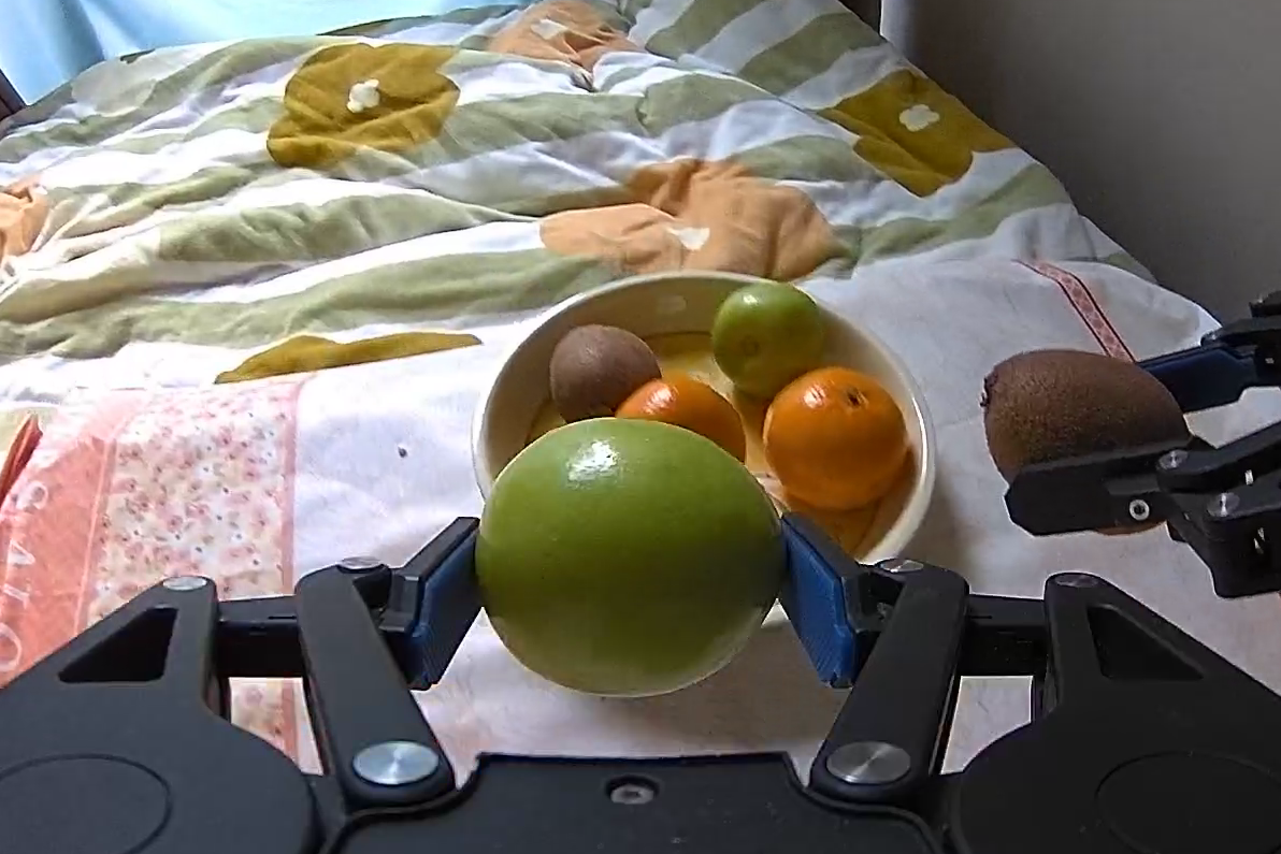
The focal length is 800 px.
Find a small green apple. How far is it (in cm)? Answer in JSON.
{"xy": [766, 337], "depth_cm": 36.8}
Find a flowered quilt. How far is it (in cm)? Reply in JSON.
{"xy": [431, 165], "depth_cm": 87.4}
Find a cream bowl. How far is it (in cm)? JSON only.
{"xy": [904, 391], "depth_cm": 35.9}
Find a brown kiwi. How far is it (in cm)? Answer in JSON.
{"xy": [1081, 418], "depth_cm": 17.7}
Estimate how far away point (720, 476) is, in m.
0.13
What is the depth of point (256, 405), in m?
0.40
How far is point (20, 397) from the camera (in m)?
0.67
